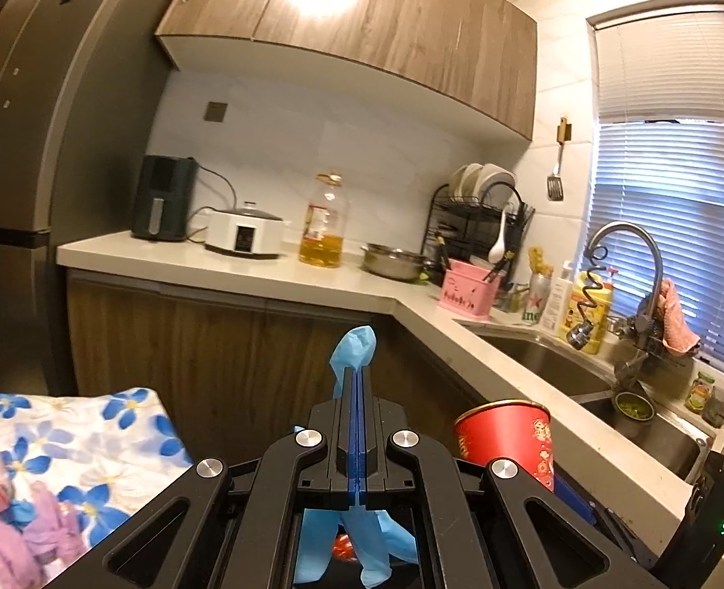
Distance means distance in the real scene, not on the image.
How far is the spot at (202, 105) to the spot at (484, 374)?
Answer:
53.8 inches
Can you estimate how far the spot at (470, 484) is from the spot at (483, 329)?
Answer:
30.7 inches
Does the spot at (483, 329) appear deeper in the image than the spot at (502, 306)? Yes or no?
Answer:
No
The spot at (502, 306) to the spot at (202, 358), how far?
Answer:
39.9 inches
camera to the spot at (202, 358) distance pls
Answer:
29.8 inches
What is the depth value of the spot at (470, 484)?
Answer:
2.7 inches
